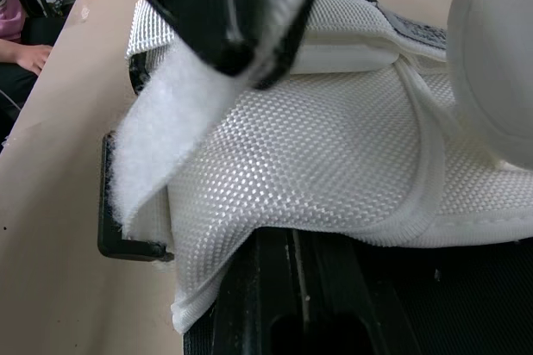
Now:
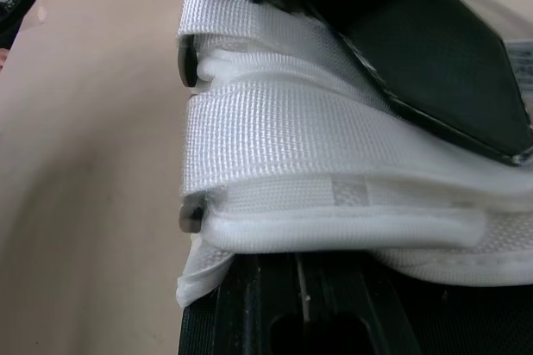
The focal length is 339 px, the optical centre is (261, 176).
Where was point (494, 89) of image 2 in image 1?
out of view
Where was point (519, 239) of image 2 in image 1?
moved
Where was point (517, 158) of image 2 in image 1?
out of view
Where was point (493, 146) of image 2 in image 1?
moved
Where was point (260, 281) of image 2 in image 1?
on the gripper
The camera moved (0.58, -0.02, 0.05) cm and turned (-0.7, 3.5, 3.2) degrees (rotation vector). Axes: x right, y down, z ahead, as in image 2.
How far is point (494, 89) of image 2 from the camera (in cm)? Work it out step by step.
Same point in image 1: out of view, so can't triangulate
Depth by eye ~ 6.5 cm
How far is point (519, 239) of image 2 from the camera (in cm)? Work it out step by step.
Same point in image 1: it moved, so can't triangulate
Depth by eye ~ 6.2 cm
